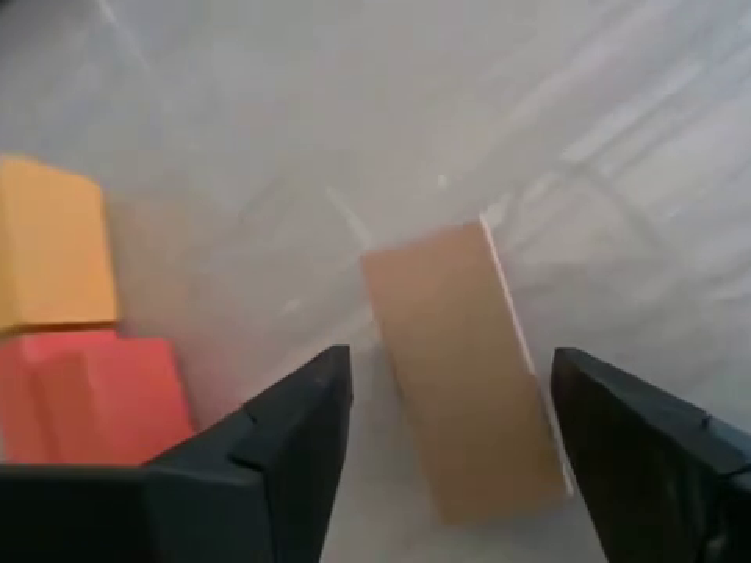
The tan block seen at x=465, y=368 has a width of 2.9 centimetres.
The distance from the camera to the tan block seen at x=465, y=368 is 11.3 centimetres.
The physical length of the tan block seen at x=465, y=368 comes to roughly 6.4 centimetres.
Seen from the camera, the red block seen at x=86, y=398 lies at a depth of 11.2 centimetres.
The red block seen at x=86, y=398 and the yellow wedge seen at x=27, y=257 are 3.9 centimetres apart.
